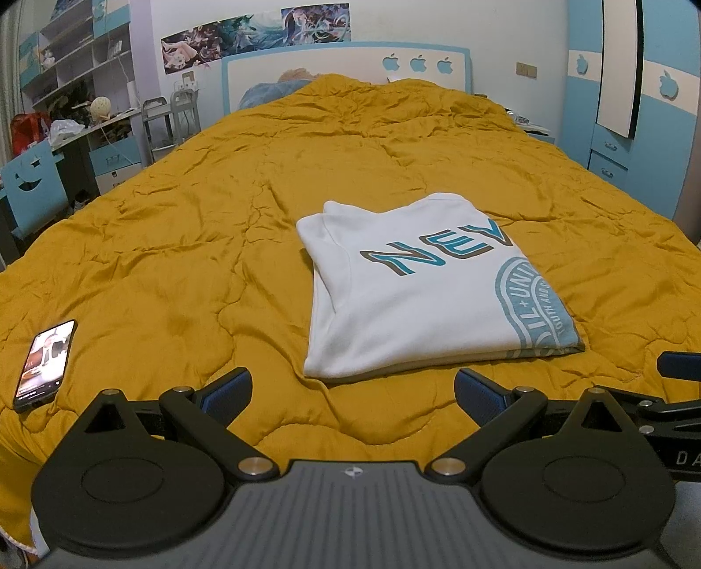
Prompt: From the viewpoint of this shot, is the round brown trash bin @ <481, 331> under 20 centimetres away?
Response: I can't find the round brown trash bin in this picture.

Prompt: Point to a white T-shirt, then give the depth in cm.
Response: <417, 307>, 27.1 centimetres

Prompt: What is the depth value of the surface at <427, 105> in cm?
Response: 131.8 centimetres.

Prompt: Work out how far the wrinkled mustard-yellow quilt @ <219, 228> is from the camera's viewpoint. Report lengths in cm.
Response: 50.0 centimetres.

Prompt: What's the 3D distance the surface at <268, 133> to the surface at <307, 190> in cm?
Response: 69.4 centimetres.

